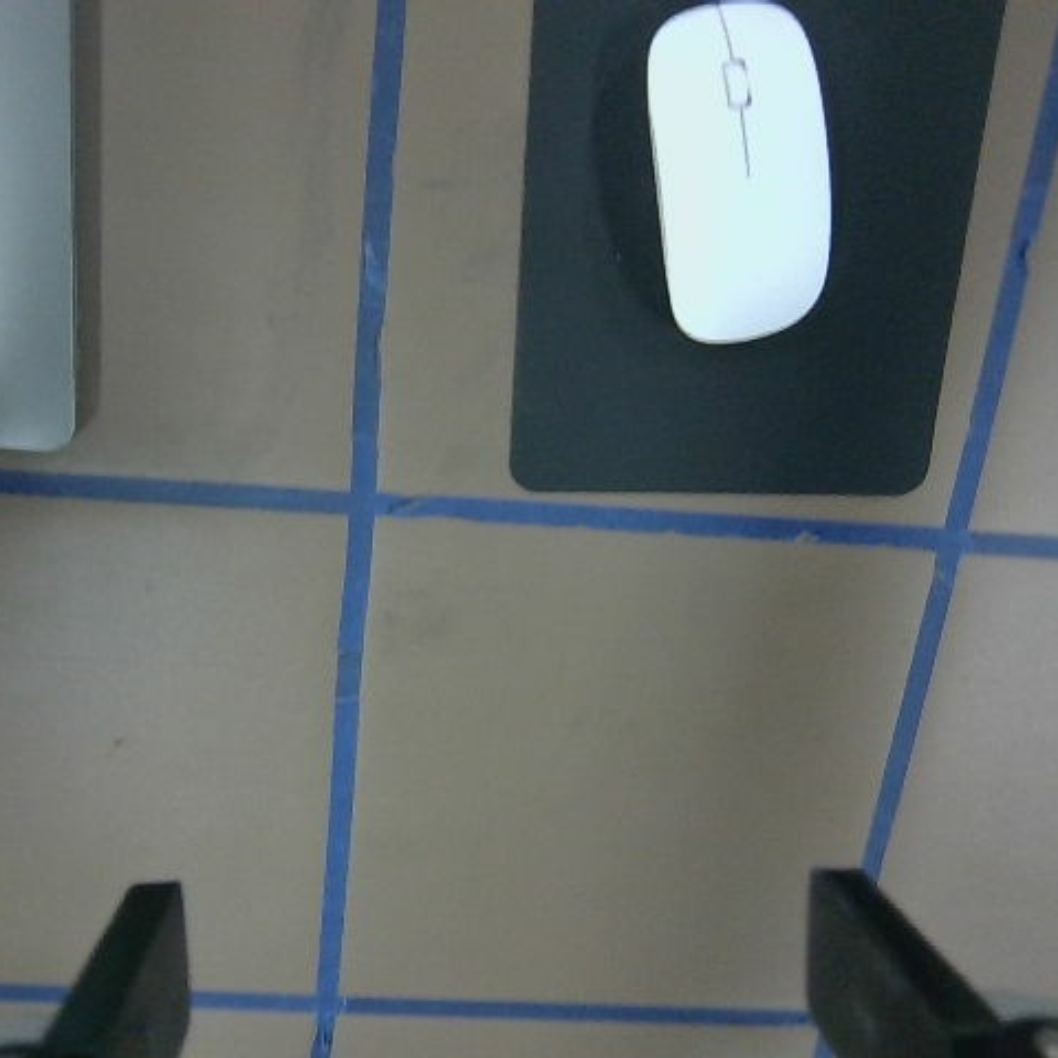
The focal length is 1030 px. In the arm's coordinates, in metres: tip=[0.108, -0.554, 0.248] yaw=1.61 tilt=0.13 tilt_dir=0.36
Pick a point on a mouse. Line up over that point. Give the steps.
Mouse: pixel (741, 153)
Where the gripper would land: (419, 531)
Gap right in the picture ~ 0.109 m
Gap up in the picture ~ 0.134 m
Picture right, in the arm's axes = (cos(yaw), sin(yaw)) = (cos(1.61), sin(1.61)) = (-0.039, 0.999)
Picture up, in the arm's axes = (-sin(yaw), cos(yaw)) = (-0.999, -0.039)
Move = gap right * picture right + gap up * picture up = 0.109 * (-0.039, 0.999) + 0.134 * (-0.999, -0.039) = (-0.138, 0.104) m
New position = tip + move = (0.108, -0.554) + (-0.138, 0.104) = (-0.030, -0.450) m
Length of the move = sqrt((-0.138)**2 + 0.104**2) = 0.173 m
Lined up before the move (within 0.02 m)? 0.173 >= 0.02, so no
